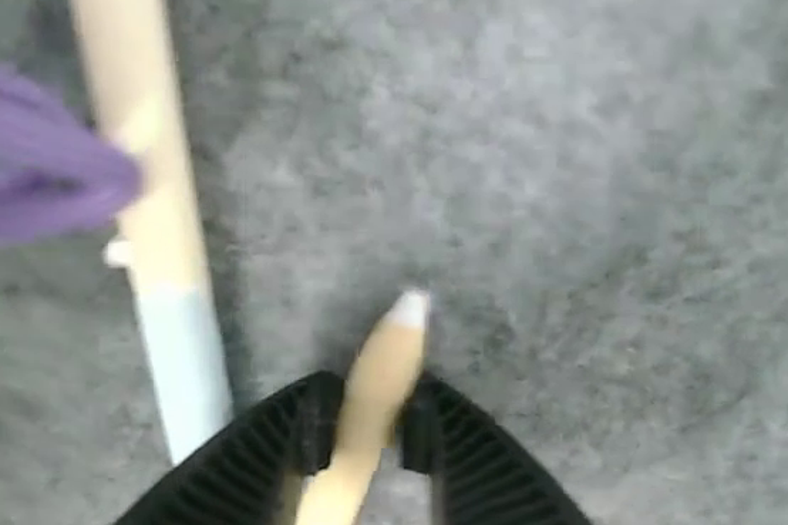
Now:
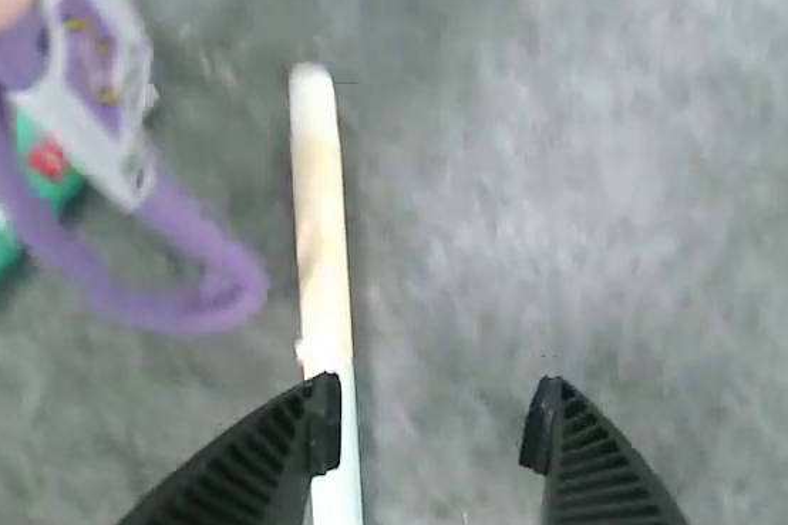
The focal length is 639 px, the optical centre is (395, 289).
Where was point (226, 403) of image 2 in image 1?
[89, 324]
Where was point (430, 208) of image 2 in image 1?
[360, 20]
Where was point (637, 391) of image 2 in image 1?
[664, 294]
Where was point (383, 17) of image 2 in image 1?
out of view
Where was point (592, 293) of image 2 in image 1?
[614, 155]
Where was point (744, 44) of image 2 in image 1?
out of view
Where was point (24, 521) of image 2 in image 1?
out of view
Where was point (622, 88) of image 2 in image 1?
out of view
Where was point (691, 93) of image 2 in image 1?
out of view
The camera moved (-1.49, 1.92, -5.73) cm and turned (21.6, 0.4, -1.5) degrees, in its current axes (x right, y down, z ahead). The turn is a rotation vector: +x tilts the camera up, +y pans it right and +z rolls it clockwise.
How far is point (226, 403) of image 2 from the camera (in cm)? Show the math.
Same point in image 1: (89, 324)
Lens distortion: small
Without the rotation = (89, 324) rotated by (-21.6, -0.4, 1.5) degrees = (49, 575)
Shift in x = 49 - 226 = -177 px
Pixels from centre = 49 - 395 = -346 px
Depth = (focal length * move right - pixels from centre * move ahead) / shift = (639 * (-1.49) - (-346) * (-5.73)) / (-177) = (-952.11 - 1982.58) / (-177) = -2934.69 / (-177) = 16.6 cm
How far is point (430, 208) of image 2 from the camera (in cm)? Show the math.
Same point in image 1: (360, 20)
Lens distortion: small
Without the rotation = (360, 20) rotated by (-21.6, -0.4, 1.5) degrees = (362, 274)
Shift in x = 362 - 430 = -68 px
Pixels from centre = 362 - 395 = -33 px
Depth = (focal length * move right - pixels from centre * move ahead) / shift = (639 * (-1.49) - (-33) * (-5.73)) / (-68) = (-952.11 - 189.09) / (-68) = -1141.2 / (-68) = 16.8 cm
